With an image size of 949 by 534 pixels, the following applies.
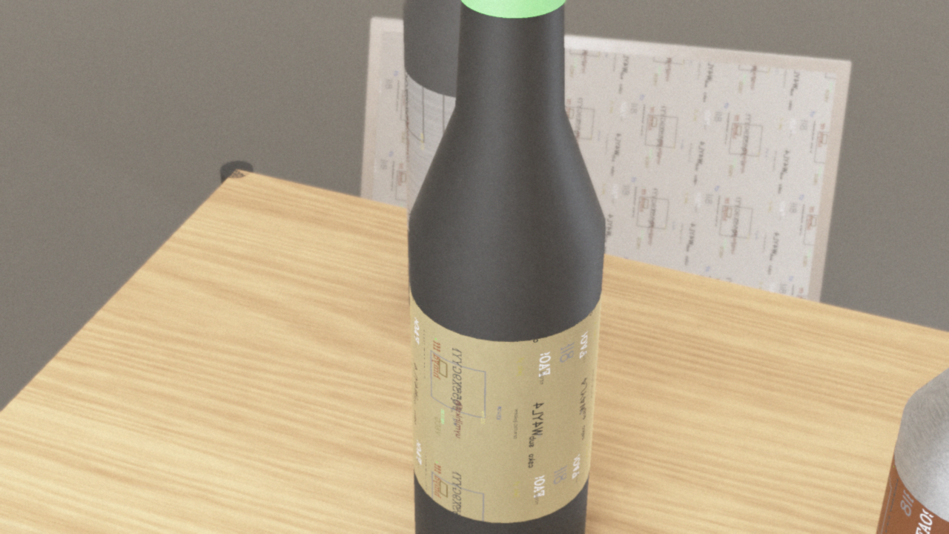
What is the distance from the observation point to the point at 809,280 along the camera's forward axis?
1.137m

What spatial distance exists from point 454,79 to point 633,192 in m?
0.574

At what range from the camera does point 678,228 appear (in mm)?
1144

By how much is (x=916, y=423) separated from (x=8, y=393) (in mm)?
803

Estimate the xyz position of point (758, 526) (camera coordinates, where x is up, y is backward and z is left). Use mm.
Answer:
(-94, -567, -102)

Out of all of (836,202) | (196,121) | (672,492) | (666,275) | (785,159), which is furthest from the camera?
(196,121)

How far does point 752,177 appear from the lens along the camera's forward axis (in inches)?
44.34

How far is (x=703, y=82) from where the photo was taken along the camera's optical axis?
111.6 centimetres

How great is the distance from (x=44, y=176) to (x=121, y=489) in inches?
32.38

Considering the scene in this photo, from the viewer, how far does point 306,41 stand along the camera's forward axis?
155.4 cm

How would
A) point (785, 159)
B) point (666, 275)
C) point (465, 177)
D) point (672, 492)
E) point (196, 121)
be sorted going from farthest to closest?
point (196, 121) > point (785, 159) > point (666, 275) > point (672, 492) > point (465, 177)

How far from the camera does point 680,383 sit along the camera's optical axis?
2.075 ft

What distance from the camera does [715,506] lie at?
57.6 cm

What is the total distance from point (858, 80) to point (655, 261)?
0.453 m

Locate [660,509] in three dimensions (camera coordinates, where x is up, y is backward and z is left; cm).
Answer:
(-8.8, -57.4, -6.8)

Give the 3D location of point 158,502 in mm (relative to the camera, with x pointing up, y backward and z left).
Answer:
(-86, -575, 115)

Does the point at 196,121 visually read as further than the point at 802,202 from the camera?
Yes

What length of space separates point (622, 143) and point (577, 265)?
0.685 meters

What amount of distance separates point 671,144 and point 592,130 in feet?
0.190

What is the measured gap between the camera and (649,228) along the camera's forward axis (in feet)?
3.764

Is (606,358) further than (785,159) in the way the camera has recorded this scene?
No

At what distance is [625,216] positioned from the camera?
114.8 cm

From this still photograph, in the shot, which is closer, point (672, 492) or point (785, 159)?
point (672, 492)
